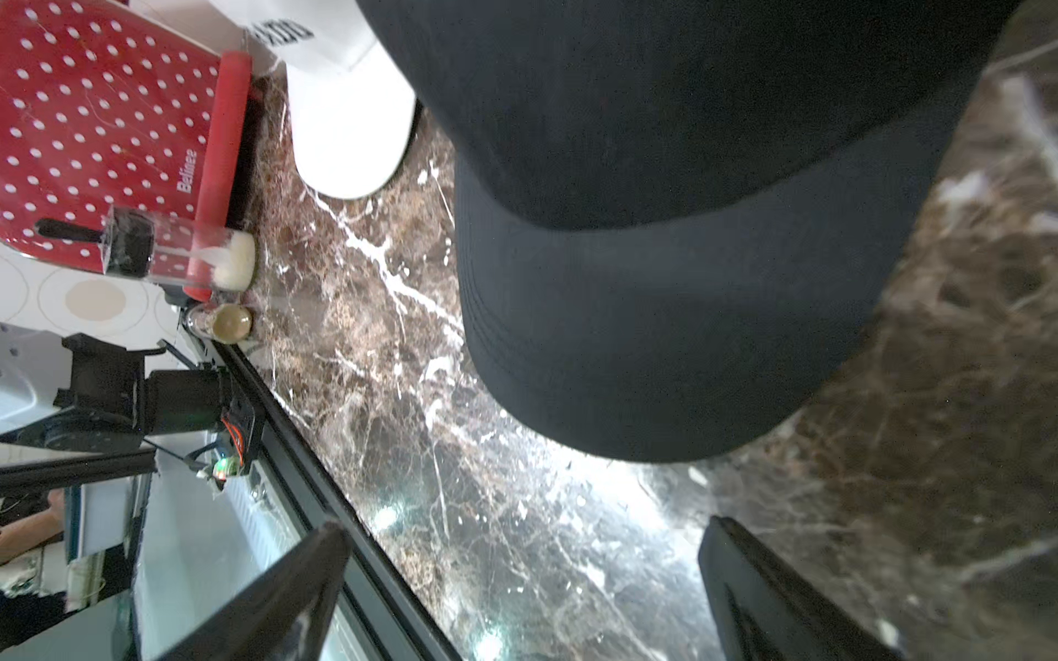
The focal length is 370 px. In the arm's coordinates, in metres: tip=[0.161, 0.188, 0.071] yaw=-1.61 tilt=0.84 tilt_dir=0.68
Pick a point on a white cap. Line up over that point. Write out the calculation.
White cap: pixel (350, 92)
Going straight down, the gripper lands at: (626, 483)
Offset right in the image ~ -0.188 m
Offset up in the image ~ 0.228 m
Image right, in the arm's axes = (cos(yaw), sin(yaw)) = (cos(-1.61), sin(-1.61)) = (-0.039, -0.999)
Image up, in the arm's axes = (-sin(yaw), cos(yaw)) = (0.999, -0.039)
Move = offset right * image right + offset up * image up = -0.188 * (-0.039, -0.999) + 0.228 * (0.999, -0.039) = (0.235, 0.179) m
New position = tip + move = (0.161, 0.188) + (0.235, 0.179) = (0.396, 0.367) m
Length of the move = sqrt(0.235**2 + 0.179**2) = 0.295 m
Already lined up (within 0.02 m)? 0.295 >= 0.02, so no
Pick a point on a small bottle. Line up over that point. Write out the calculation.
Small bottle: pixel (222, 322)
Going straight down, the gripper lands at: (626, 483)
Offset right in the image ~ -0.428 m
Offset up in the image ~ 0.092 m
Image right, in the arm's axes = (cos(yaw), sin(yaw)) = (cos(-1.61), sin(-1.61)) = (-0.039, -0.999)
Image up, in the arm's axes = (-sin(yaw), cos(yaw)) = (0.999, -0.039)
Move = offset right * image right + offset up * image up = -0.428 * (-0.039, -0.999) + 0.092 * (0.999, -0.039) = (0.109, 0.424) m
New position = tip + move = (0.161, 0.188) + (0.109, 0.424) = (0.270, 0.612) m
Length of the move = sqrt(0.109**2 + 0.424**2) = 0.438 m
Already lined up (within 0.02 m)? 0.438 >= 0.02, so no
